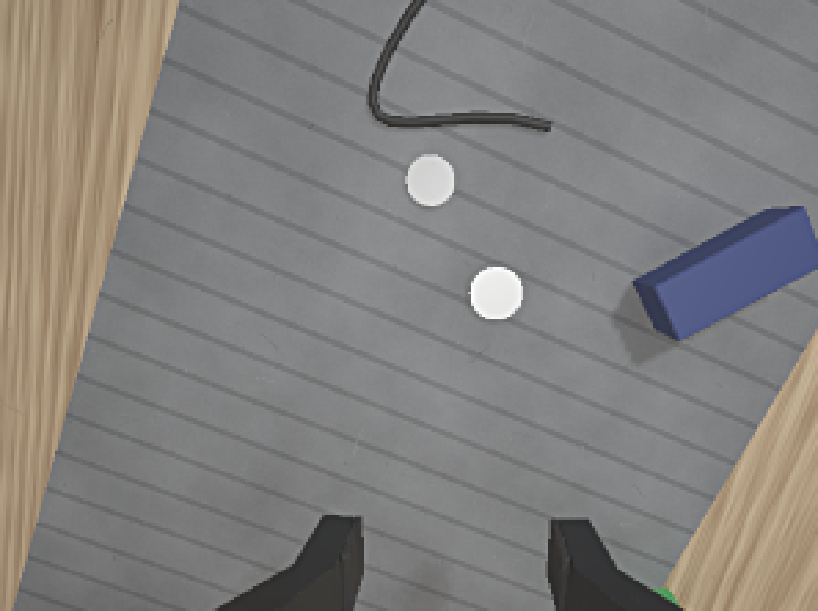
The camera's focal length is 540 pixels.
Input: the coin at (431,180) or the coin at (497,293) closer to fingers
A) the coin at (431,180)
B) the coin at (497,293)
Output: B)
Input: I'm trying to aim at the box at (731,271) — tell me the sideways and up/down shift.
A) 0.108 m to the left and 0.075 m down
B) 0.108 m to the right and 0.075 m down
C) 0.108 m to the left and 0.075 m up
D) 0.108 m to the right and 0.075 m up
Output: D)
Input: Along the tool's pointing axis, how far past the tip is the box at (731,271)?
A) 0.074 m
B) 0.047 m
Output: A)
